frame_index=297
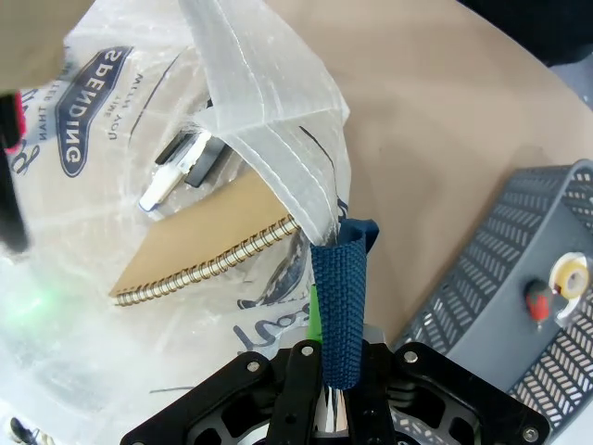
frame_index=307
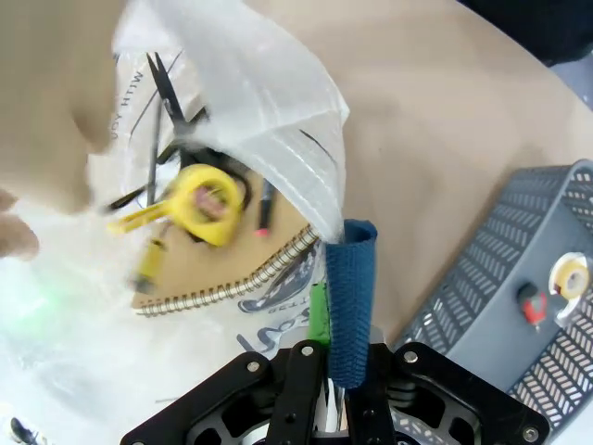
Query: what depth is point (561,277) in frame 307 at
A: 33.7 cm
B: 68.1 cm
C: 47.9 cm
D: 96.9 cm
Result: A
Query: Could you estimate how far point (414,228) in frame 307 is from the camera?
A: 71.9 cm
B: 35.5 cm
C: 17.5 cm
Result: B
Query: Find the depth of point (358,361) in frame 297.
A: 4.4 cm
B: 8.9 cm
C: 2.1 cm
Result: B
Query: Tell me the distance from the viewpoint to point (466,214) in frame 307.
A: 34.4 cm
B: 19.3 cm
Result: A
